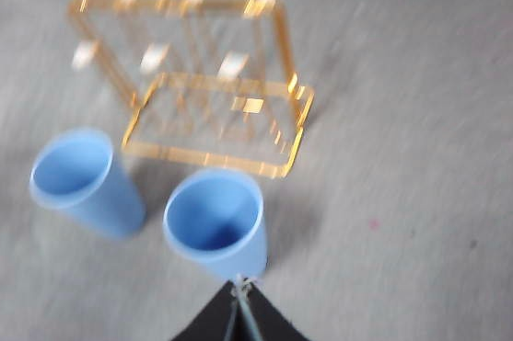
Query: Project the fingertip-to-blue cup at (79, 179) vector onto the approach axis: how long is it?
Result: 32.1 cm
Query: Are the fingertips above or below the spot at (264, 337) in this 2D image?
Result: Above
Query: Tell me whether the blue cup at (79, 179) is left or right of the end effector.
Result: Left
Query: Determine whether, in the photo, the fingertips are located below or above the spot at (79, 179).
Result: Below
